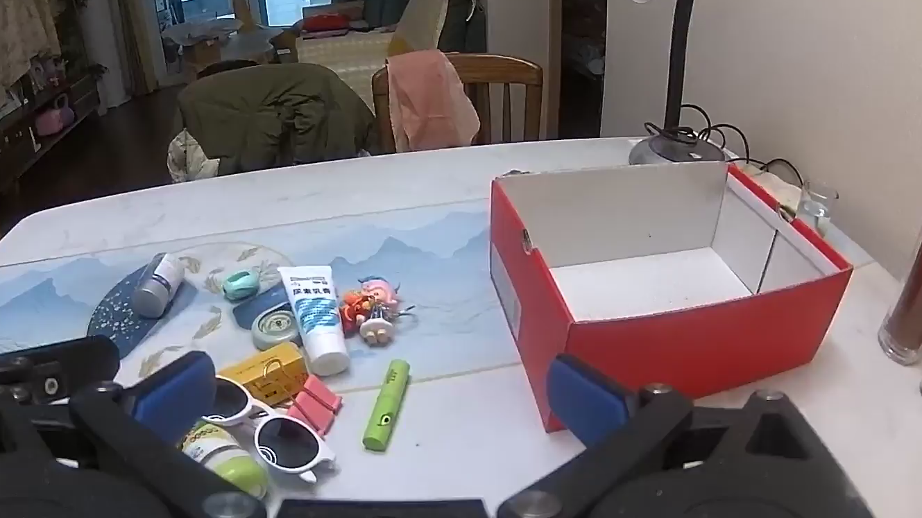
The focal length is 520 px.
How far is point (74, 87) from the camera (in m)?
3.60
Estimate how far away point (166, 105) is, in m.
4.06
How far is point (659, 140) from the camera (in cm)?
71.5
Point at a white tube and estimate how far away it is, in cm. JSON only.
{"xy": [311, 290], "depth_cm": 46.0}
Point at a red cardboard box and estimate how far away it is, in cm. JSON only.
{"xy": [673, 275], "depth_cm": 48.4}
